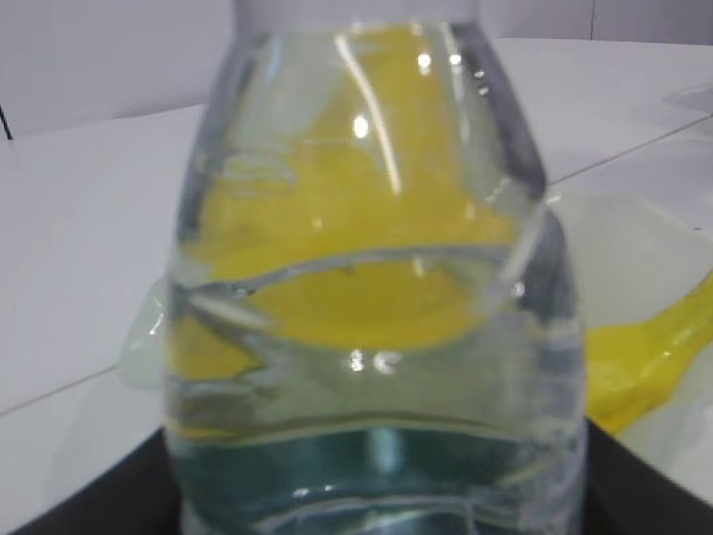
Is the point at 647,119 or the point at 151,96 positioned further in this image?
the point at 151,96

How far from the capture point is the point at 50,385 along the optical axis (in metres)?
0.239

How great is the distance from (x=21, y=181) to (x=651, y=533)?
487 mm

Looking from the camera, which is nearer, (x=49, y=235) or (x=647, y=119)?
(x=49, y=235)

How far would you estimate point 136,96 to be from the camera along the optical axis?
83.5cm

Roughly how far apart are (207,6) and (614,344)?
0.827 metres

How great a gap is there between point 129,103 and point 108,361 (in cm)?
68.3

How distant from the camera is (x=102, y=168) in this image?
0.471m

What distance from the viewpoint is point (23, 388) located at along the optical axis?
0.240 meters

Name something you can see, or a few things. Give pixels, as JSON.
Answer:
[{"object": "plate", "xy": [659, 245]}]

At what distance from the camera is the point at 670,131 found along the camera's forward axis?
1.494 ft

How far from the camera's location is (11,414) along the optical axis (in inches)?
8.92

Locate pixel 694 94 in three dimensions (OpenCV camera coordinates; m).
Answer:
(0.302, -0.155, 0.536)

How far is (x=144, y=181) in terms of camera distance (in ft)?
1.437

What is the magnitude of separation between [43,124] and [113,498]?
83.3cm

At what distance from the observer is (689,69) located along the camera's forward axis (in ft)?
2.024

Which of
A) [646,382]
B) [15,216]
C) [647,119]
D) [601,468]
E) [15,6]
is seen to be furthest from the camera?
[15,6]

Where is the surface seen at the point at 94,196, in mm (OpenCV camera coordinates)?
(-178, -48, 415)
